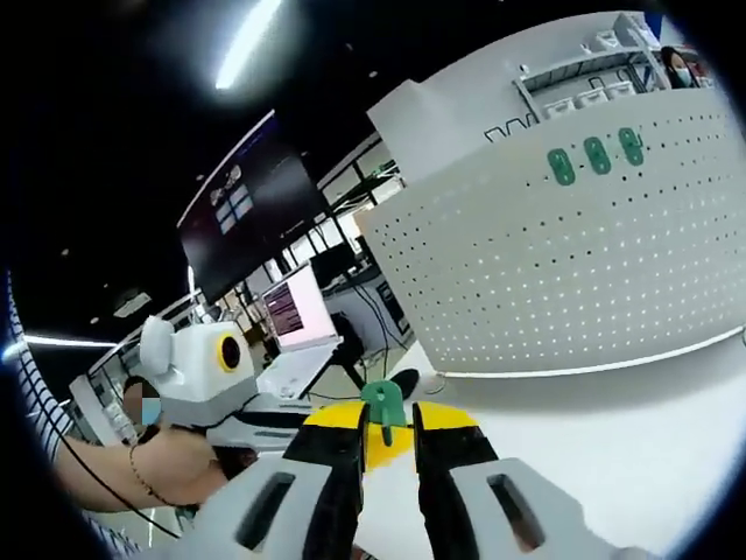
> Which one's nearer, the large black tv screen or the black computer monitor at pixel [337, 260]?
large black tv screen
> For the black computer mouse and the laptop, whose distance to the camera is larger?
laptop
